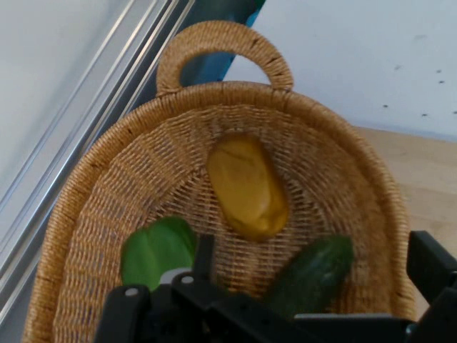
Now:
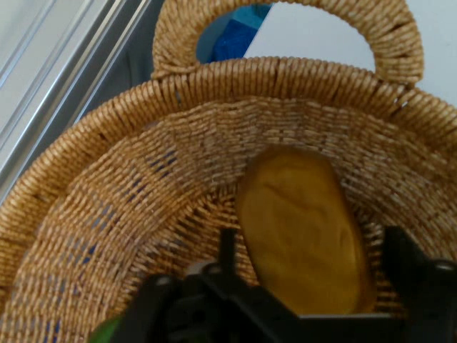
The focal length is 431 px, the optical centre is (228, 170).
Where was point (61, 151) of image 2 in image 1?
[107, 138]
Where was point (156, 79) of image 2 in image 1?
[158, 97]
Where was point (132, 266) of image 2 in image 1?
[147, 218]
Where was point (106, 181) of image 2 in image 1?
[131, 163]
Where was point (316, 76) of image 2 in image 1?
[242, 89]
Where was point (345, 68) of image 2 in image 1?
[256, 84]
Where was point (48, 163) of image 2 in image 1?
[100, 145]
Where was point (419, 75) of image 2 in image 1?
[291, 83]
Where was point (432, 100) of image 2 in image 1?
[299, 96]
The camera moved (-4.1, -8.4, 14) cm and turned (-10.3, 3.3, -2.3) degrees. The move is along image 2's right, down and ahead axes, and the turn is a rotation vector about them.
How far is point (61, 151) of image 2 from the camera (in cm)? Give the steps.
Same point in image 1: (107, 138)
Lens distortion: small
Corrected for the turn = (107, 138) rotated by (10.3, -3.3, 2.3) degrees = (78, 51)
Parallax in y = 51 - 151 = -100 px
Pixels from centre = 51 - 170 = -119 px
Depth = (focal length · move down - pixels from centre · move ahead) / parallax = (431 · (-8.4) - (-119) · 14) / (-100) = (-3620.4 - (-1666)) / (-100) = -1954.4 / (-100) = 19.5 cm
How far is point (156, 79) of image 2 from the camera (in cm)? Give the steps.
Same point in image 1: (158, 97)
Lens distortion: small
Corrected for the turn = (158, 97) rotated by (10.3, -3.3, 2.3) degrees = (133, 9)
Parallax in y = 9 - 79 = -70 px
Pixels from centre = 9 - 170 = -161 px
Depth = (focal length · move down - pixels from centre · move ahead) / parallax = (431 · (-8.4) - (-161) · 14) / (-70) = (-3620.4 - (-2254)) / (-70) = -1366.4 / (-70) = 19.5 cm
